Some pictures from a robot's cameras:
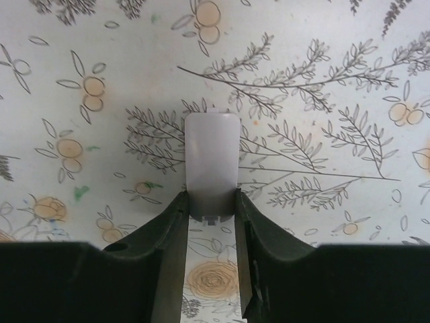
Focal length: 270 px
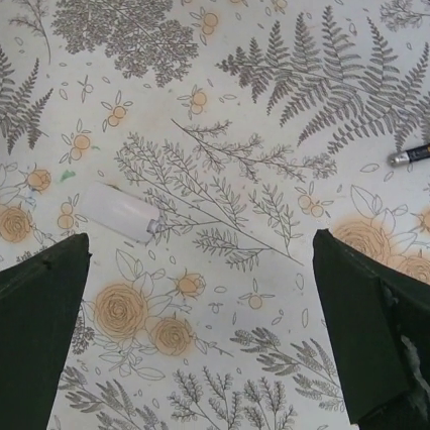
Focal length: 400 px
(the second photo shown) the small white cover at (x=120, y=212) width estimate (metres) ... 0.029
